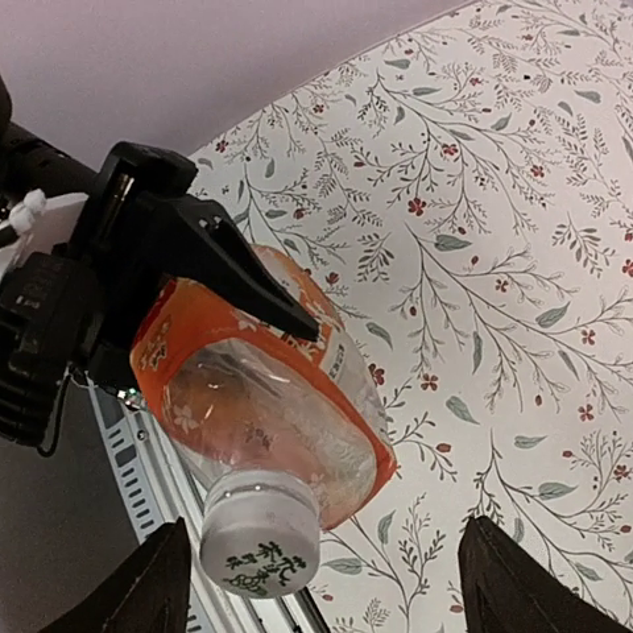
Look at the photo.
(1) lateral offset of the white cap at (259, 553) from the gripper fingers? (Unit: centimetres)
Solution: 1.5 left
